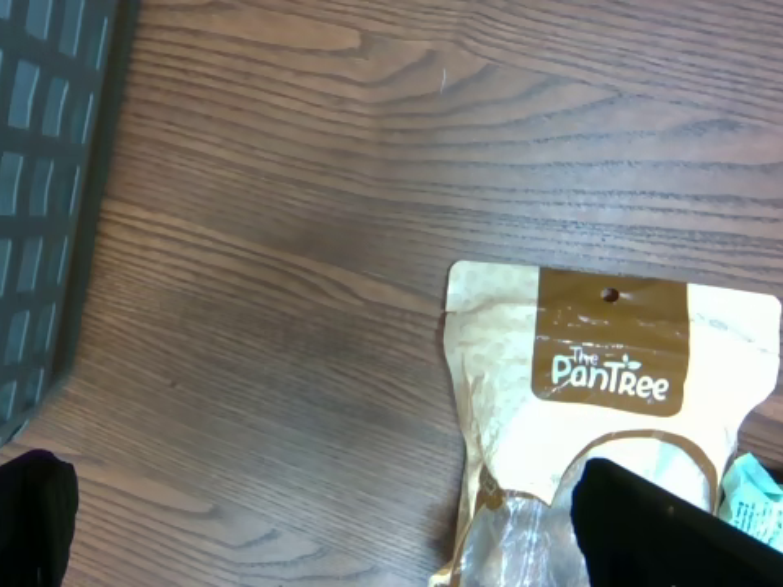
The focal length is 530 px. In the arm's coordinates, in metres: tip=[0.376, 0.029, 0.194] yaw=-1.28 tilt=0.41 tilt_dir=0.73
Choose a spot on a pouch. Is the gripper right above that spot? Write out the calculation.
Pouch: at (610, 375)
Going straight down, the gripper lands at: (383, 327)
Error right in the picture: about 0.107 m
Error up in the picture: about -0.014 m
Picture right, in the arm's axes = (cos(yaw), sin(yaw)) = (cos(-1.28), sin(-1.28)) = (0.287, -0.958)
Picture up, in the arm's axes = (-sin(yaw), cos(yaw)) = (0.958, 0.287)
Move = error right * picture right + error up * picture up = 0.107 * (0.287, -0.958) + (-0.014) * (0.958, 0.287) = (0.017, -0.107) m
Goal = tip + move = (0.376, 0.029) + (0.017, -0.107) = (0.393, -0.078) m
Distance to move = sqrt(0.017^2 + (-0.107)^2) = 0.108 m
Lined up (within 0.02 m)? 0.108 >= 0.02, so no
